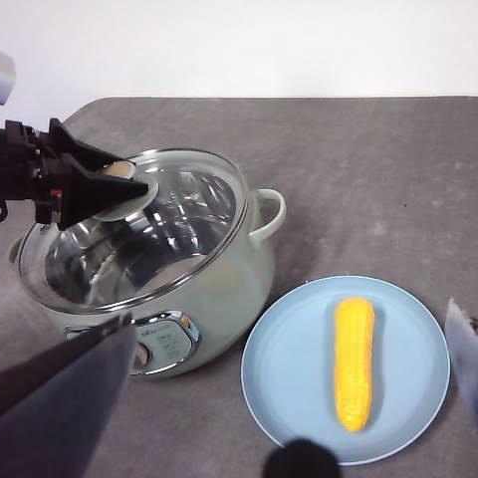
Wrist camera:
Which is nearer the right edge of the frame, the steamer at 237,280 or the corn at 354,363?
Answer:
the corn
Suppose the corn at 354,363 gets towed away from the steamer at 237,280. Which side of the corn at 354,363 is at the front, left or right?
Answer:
right
